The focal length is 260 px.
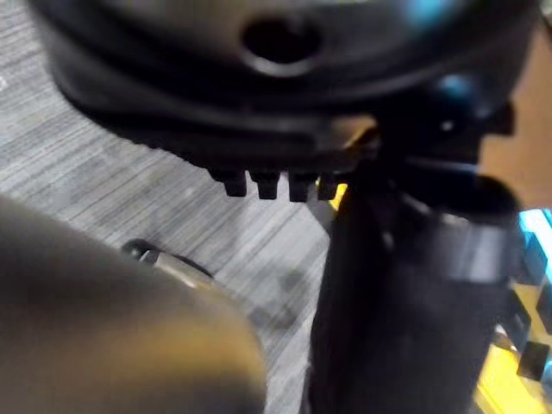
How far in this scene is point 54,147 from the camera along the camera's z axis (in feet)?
1.617

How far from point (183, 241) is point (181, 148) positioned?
563mm

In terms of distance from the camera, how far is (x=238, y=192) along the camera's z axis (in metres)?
0.145

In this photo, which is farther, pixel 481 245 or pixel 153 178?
pixel 153 178

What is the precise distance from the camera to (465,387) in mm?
46

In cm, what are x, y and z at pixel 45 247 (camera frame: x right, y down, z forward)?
(-7.5, 0.8, 7.9)

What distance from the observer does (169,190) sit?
1.879 ft

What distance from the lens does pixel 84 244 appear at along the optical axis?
94mm

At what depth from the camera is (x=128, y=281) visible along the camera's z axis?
3.61 inches

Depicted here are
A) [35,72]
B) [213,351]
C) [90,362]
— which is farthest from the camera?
[35,72]

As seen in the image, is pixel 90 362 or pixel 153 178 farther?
pixel 153 178

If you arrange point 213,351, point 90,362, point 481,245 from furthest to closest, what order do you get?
point 213,351
point 90,362
point 481,245

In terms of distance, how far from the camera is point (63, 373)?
61mm

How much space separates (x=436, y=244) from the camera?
3.9 cm

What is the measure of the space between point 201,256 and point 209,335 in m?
0.506

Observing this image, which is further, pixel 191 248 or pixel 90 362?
pixel 191 248

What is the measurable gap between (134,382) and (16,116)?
25.93 inches

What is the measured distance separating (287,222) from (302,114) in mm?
658

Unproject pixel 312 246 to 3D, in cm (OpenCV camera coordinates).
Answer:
(7.1, 7.4, 73.9)

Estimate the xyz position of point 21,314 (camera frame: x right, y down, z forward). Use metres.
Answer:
(-0.064, 0.023, 0.061)

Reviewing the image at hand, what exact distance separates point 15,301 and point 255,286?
60.3 centimetres

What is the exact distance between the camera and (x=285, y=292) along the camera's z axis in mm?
686

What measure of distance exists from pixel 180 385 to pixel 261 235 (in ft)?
1.897
